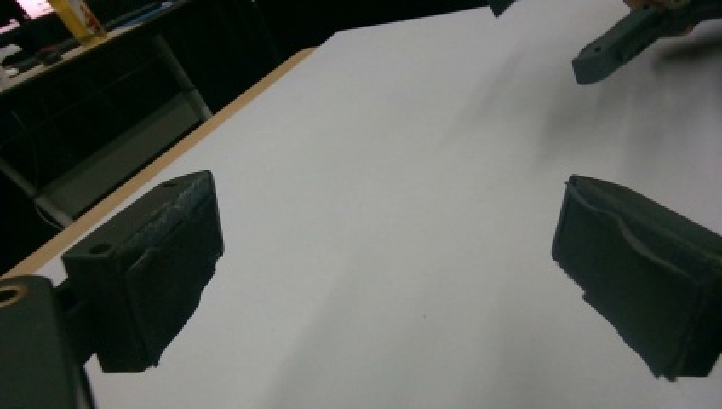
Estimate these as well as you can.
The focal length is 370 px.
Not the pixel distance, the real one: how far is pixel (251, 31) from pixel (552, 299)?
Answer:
About 2.144 m.
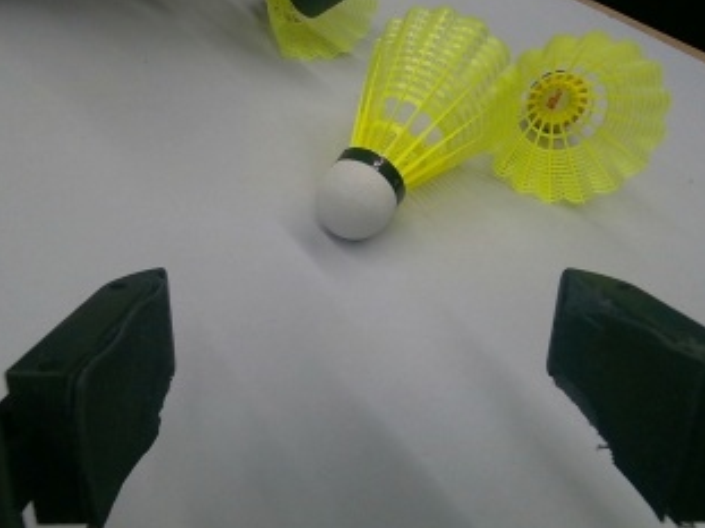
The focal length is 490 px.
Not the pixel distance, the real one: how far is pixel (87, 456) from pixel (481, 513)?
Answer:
About 0.095 m.
